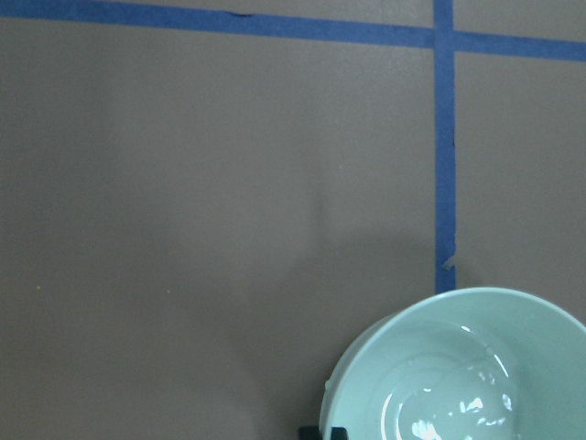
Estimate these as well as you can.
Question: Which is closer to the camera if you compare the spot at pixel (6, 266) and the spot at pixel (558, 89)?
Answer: spot at pixel (6, 266)

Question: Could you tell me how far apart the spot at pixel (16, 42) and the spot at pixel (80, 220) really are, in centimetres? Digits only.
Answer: 8.0

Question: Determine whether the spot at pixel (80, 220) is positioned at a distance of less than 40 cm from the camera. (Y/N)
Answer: Y.

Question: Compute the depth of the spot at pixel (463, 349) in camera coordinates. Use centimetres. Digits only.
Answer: 19.5

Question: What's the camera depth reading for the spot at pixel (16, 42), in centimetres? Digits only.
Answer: 18.0

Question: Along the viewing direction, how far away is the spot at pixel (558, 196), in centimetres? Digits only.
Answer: 20.3

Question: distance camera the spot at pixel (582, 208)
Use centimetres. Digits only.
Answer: 20.4

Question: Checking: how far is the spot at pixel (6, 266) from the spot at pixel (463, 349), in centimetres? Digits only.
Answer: 20.2

